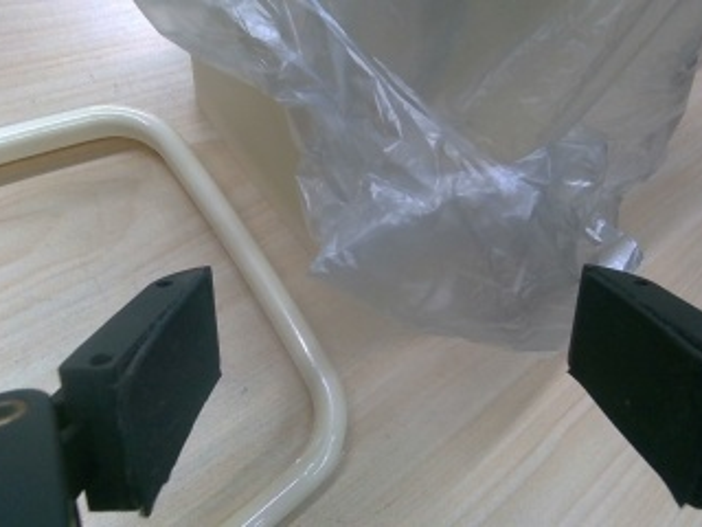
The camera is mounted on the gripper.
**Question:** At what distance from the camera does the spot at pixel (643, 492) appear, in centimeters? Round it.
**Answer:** 18 cm

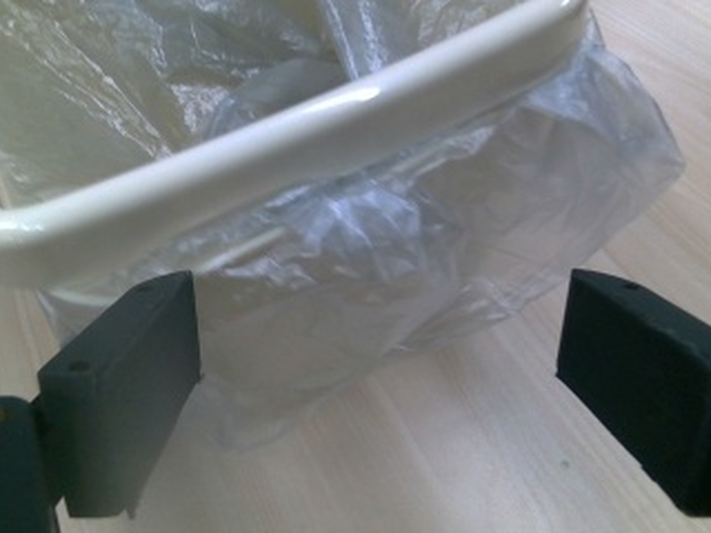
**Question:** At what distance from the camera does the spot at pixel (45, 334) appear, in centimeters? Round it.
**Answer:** 25 cm

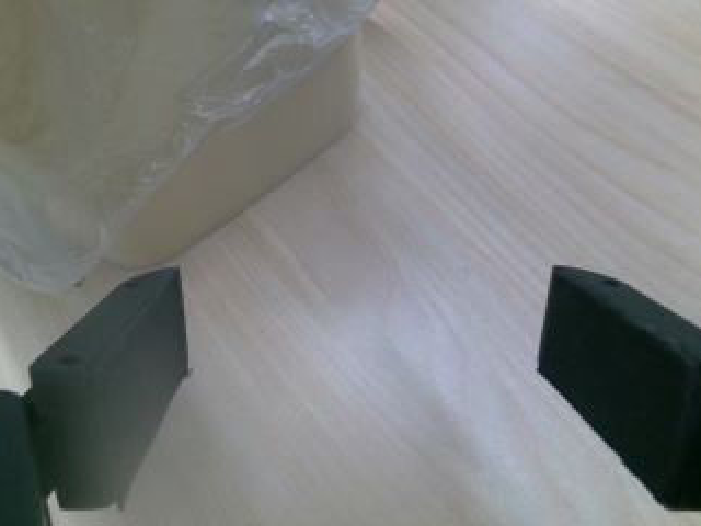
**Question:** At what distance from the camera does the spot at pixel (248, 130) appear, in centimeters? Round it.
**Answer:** 18 cm

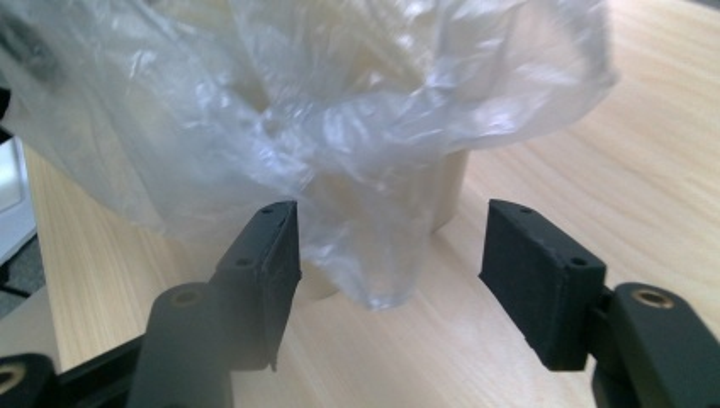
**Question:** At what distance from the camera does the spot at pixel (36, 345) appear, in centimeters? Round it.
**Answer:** 32 cm

